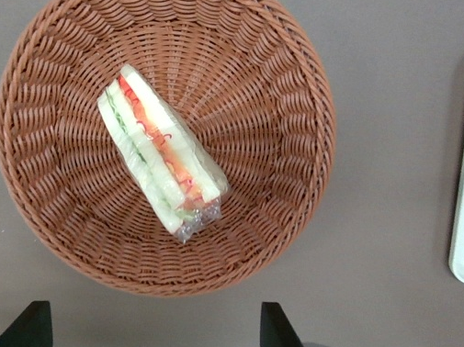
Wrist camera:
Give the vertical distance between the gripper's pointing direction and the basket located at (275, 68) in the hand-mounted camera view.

Up by 135 mm.

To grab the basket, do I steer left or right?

Right.

